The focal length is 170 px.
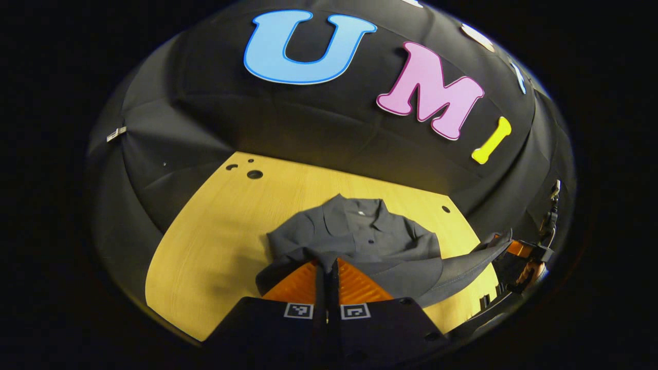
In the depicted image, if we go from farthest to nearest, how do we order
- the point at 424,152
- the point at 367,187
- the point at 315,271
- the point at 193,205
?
the point at 367,187, the point at 424,152, the point at 193,205, the point at 315,271

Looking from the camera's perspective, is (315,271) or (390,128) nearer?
(315,271)

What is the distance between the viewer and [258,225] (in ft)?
1.21

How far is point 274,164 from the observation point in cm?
60.9

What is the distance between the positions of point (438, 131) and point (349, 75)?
309 mm

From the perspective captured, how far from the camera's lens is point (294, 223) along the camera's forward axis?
15.47 inches

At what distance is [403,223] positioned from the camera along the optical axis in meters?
0.47

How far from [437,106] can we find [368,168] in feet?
1.20

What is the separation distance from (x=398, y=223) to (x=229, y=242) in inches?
18.46

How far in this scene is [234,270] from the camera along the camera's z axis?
0.24 metres

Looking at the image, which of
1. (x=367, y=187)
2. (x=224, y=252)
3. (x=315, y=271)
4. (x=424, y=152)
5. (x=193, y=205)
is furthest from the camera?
(x=367, y=187)

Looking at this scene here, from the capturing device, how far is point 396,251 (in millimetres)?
384

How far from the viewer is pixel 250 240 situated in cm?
31.8

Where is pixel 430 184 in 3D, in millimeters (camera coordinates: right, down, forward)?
(460, -20, 640)

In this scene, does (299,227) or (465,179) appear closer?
(299,227)

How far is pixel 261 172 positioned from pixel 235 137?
0.18 metres

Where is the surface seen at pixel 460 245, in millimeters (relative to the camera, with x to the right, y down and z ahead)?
(537, 261, 467)

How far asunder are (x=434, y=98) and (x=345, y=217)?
44.7 centimetres

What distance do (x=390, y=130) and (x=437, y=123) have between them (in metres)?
0.15

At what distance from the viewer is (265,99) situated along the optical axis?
1.177 feet

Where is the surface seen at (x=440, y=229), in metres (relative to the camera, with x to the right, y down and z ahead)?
(0.443, 0.184, 0.517)

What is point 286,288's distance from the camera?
87 millimetres

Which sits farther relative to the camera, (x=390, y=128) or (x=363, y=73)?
(x=390, y=128)
